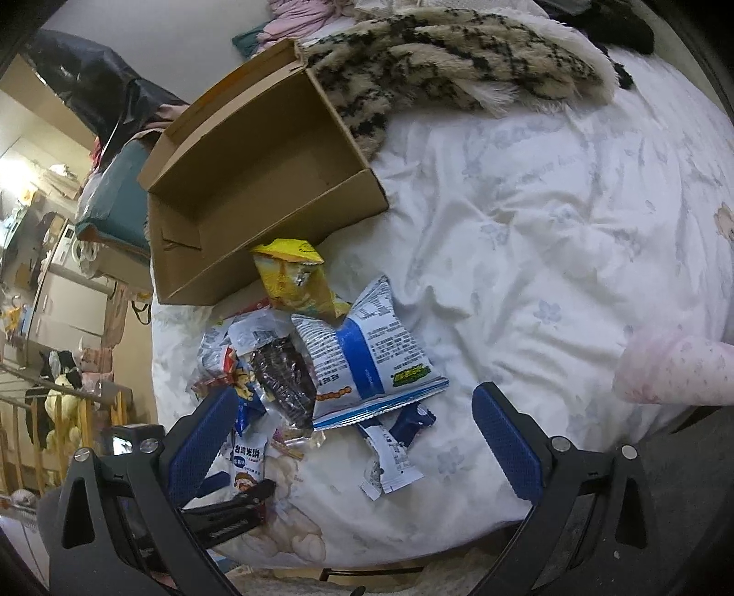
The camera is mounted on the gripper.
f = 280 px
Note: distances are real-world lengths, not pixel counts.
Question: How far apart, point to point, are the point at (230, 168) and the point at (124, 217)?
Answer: Estimated: 414 millimetres.

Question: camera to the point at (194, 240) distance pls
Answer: Depth: 377 millimetres.

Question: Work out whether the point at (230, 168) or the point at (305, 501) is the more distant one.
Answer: I think the point at (230, 168).

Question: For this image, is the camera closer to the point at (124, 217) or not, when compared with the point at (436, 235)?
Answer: no

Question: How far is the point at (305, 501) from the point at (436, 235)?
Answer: Around 280 millimetres, point to point.

